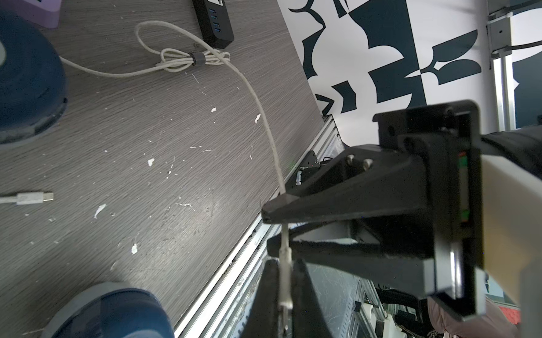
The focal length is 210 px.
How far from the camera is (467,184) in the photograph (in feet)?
0.290

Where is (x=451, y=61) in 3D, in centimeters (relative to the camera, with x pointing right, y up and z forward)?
(46.9, 26.1, 49.2)

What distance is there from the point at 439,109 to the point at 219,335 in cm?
40.7

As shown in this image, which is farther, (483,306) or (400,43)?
(400,43)

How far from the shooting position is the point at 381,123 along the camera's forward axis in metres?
0.129

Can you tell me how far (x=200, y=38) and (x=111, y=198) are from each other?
11.15 inches

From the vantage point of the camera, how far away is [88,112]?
0.250m

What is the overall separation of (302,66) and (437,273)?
646mm

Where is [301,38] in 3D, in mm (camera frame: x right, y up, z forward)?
(101, 403, 647)

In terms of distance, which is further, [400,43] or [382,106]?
[382,106]

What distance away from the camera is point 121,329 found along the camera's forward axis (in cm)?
16.9

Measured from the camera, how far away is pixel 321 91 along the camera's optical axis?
2.333 feet

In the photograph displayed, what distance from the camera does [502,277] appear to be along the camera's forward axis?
3.22 inches

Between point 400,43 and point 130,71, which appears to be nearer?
point 130,71

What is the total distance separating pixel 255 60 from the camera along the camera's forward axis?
472 mm

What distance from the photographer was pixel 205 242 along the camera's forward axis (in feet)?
1.126

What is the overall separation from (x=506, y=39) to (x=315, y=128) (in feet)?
1.520
